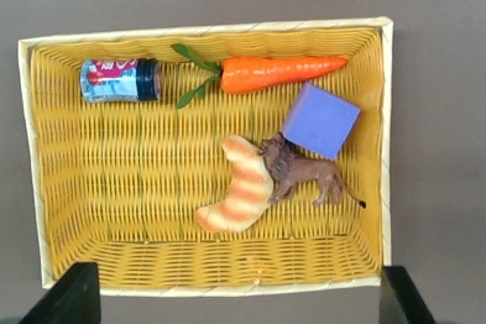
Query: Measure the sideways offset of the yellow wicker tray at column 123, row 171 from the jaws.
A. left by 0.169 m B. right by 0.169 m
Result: A
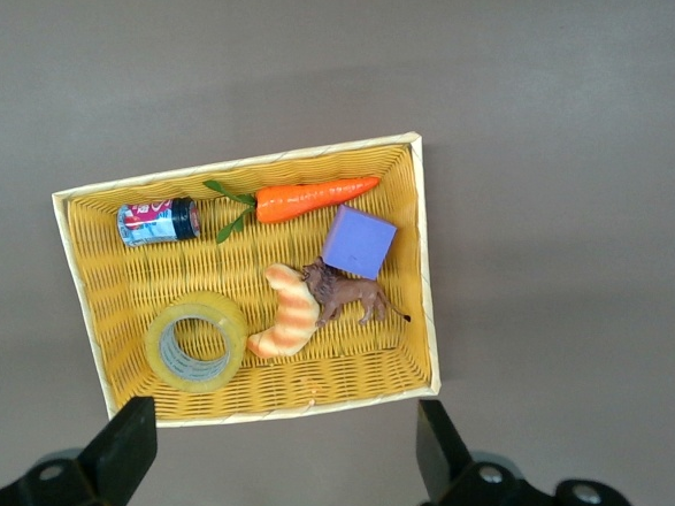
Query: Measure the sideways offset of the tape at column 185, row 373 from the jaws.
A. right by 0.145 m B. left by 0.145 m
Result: B
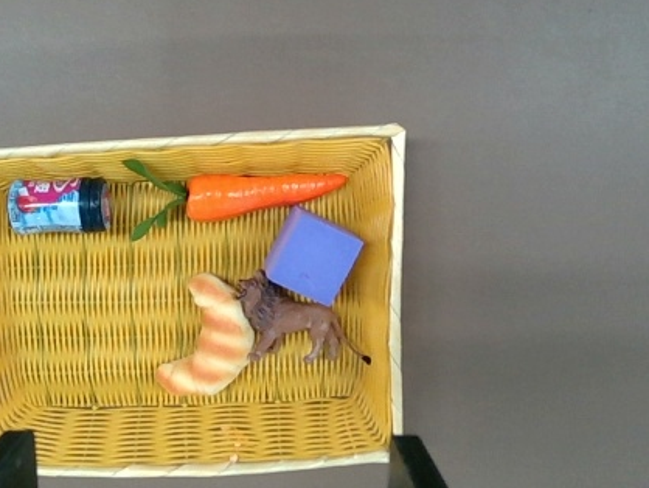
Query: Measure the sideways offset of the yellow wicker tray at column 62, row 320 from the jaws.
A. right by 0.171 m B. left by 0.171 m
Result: B
